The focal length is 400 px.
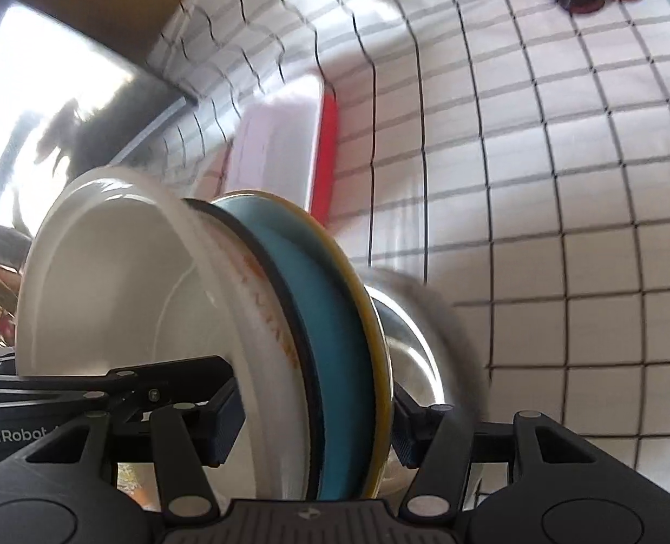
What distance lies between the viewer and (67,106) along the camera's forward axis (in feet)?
1.22

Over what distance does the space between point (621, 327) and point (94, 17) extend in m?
0.59

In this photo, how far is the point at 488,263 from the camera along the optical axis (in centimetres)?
24.4

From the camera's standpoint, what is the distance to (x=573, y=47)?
8.87 inches

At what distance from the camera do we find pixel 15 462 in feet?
0.17

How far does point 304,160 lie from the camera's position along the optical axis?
1.234 feet

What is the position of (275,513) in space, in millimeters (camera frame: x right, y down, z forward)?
(-9, 36, 53)

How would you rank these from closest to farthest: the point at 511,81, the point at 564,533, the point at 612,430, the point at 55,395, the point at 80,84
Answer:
the point at 564,533 < the point at 55,395 < the point at 612,430 < the point at 511,81 < the point at 80,84

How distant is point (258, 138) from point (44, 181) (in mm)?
427

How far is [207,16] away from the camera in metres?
0.36

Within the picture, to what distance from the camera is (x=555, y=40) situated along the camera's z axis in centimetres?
23.6

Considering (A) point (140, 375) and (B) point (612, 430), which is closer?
(A) point (140, 375)

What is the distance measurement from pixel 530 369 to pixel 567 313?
0.04m

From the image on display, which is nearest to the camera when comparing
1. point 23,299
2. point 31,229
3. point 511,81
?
point 23,299

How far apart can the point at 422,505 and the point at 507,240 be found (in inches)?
8.37

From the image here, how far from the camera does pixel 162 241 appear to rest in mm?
137

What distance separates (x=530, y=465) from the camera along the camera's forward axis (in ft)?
0.20

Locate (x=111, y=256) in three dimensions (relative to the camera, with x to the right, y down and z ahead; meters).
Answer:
(-0.082, -0.007, 0.133)

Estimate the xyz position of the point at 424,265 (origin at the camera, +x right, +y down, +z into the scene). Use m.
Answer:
(0.061, -0.005, 0.274)

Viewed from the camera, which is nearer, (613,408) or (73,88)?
(613,408)

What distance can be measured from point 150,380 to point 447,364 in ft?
0.42

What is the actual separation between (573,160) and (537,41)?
11.0cm

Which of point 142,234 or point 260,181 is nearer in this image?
point 142,234
